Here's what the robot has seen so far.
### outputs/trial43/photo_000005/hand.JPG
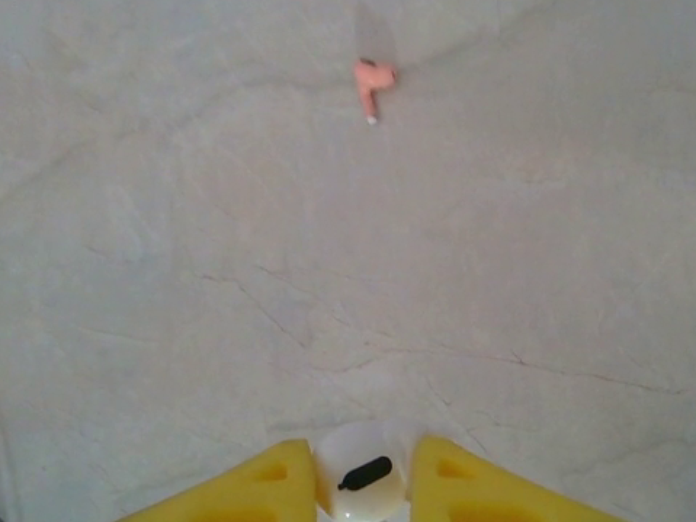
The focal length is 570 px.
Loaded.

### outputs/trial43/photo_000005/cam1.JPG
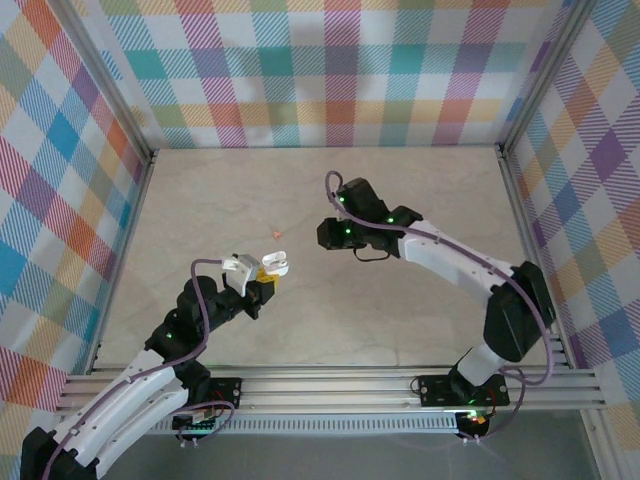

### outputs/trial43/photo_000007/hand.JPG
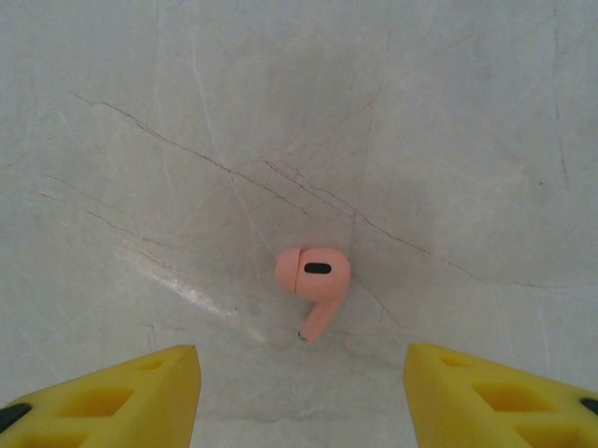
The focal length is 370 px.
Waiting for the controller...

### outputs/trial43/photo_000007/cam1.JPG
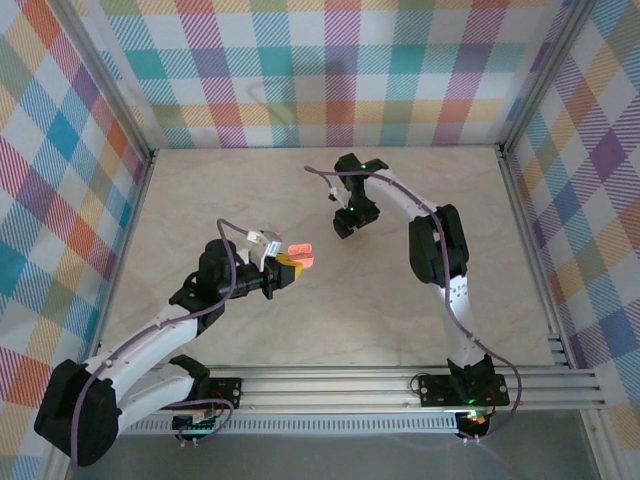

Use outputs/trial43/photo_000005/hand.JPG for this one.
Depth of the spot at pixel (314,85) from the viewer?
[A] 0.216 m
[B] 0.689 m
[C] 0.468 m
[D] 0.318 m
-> [D]
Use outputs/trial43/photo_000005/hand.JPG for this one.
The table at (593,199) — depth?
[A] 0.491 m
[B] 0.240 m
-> [B]
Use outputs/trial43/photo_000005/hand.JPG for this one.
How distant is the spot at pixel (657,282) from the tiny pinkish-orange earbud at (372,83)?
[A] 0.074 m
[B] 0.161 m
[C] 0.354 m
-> [B]
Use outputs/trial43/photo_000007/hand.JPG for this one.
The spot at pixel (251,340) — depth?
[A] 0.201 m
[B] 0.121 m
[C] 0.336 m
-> [B]
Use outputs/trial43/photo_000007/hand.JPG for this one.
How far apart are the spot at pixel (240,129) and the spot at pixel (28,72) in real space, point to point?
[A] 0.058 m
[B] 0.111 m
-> [A]
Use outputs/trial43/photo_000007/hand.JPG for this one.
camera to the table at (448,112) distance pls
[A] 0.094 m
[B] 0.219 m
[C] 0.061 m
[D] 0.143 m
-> [A]
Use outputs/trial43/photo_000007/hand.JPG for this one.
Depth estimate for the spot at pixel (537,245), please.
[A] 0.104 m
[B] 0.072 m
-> [A]
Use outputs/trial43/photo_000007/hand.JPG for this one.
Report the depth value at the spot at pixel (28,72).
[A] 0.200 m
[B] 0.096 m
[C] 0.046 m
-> [B]
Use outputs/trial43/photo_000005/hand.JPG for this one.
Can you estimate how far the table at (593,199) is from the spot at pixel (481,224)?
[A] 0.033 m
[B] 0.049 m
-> [B]
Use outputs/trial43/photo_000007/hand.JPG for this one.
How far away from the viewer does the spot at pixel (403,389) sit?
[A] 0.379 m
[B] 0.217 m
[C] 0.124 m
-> [C]
